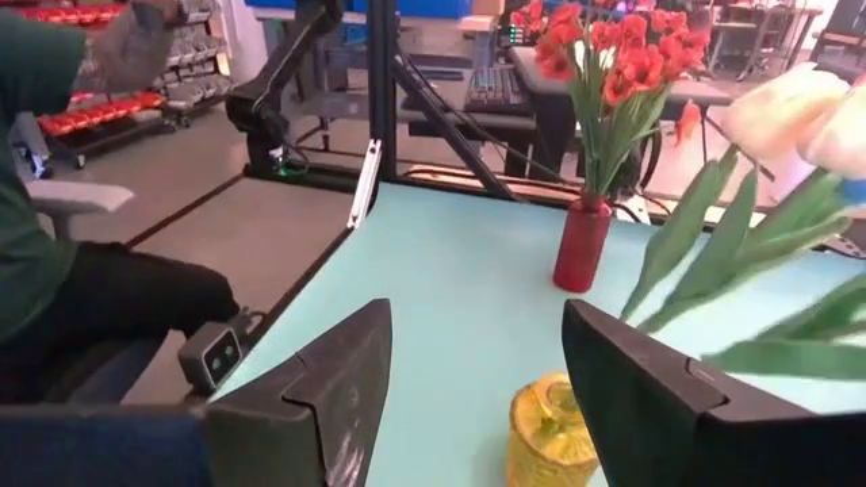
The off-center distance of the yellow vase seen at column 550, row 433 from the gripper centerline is 67 millimetres to the right.
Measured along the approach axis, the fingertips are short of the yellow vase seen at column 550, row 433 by 145 millimetres.
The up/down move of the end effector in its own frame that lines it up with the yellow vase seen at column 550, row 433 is 176 millimetres down.
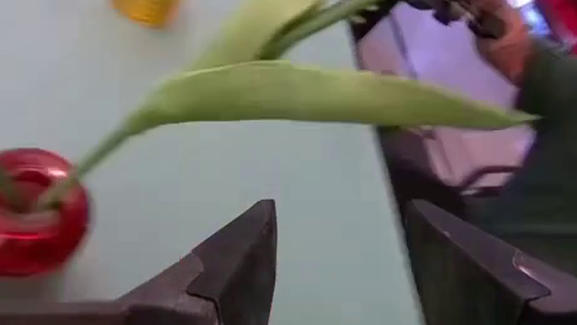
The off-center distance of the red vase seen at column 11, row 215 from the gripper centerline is 116 millimetres to the left.
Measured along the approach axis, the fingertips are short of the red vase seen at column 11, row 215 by 33 millimetres.
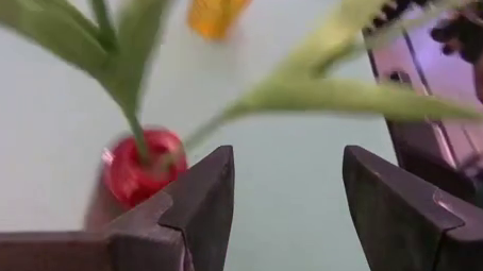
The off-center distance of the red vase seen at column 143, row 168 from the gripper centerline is 75 millimetres to the left.
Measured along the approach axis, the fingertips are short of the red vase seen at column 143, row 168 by 71 millimetres.
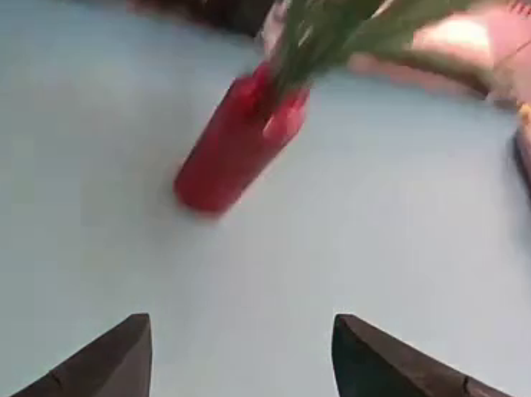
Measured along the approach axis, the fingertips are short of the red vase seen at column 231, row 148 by 214 millimetres.
